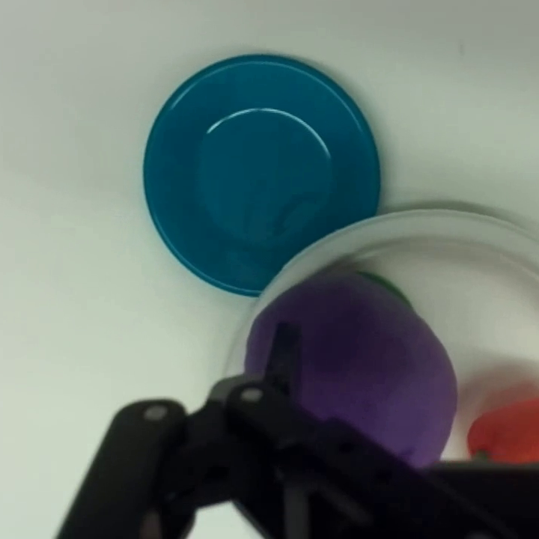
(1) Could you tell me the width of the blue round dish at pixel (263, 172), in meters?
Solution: roughly 0.099 m
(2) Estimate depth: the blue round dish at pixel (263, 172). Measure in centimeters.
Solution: 23.4 cm from the camera.
